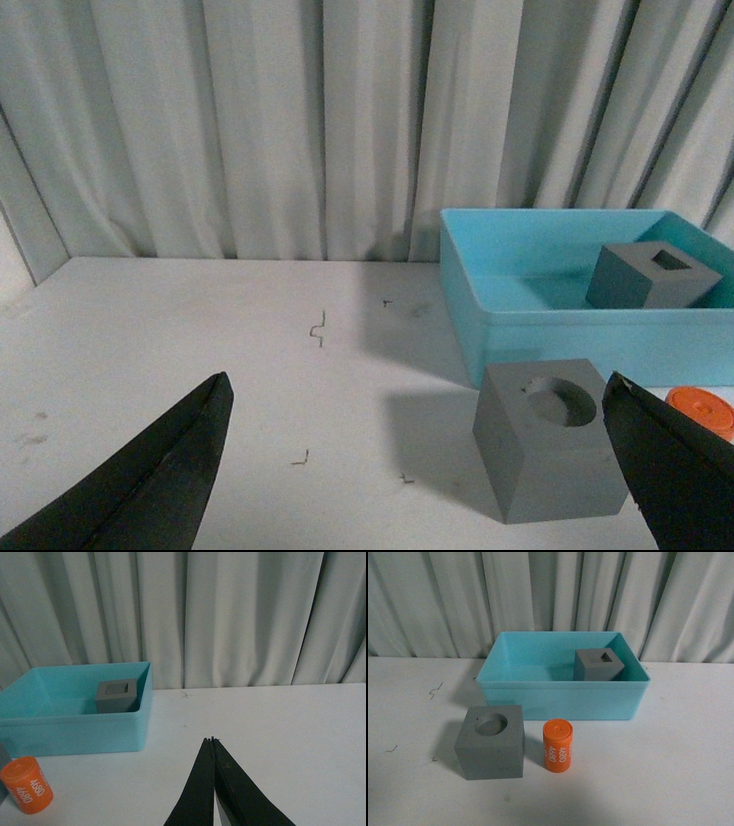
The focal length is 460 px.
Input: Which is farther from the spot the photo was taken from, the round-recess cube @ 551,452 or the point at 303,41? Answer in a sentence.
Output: Between the point at 303,41 and the round-recess cube @ 551,452, the one that lies farther from the camera is the point at 303,41.
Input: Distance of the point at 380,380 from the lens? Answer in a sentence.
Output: Looking through the camera, the point at 380,380 is about 47.4 cm away.
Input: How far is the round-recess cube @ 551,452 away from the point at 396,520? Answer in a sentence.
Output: The round-recess cube @ 551,452 and the point at 396,520 sit about 12.9 cm from each other.
